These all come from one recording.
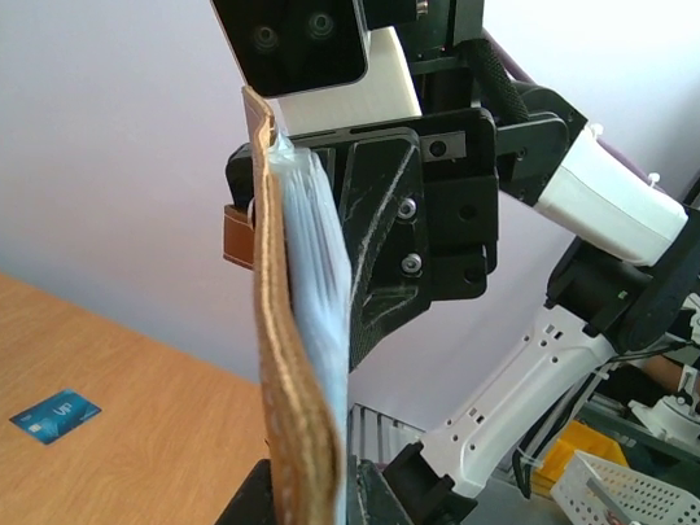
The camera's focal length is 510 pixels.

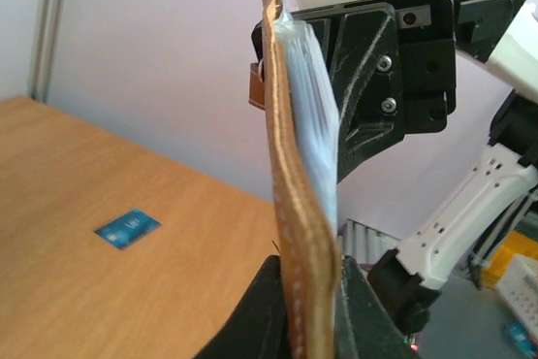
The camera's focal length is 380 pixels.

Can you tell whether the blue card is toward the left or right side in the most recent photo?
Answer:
left
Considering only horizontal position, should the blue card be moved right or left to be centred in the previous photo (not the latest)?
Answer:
right
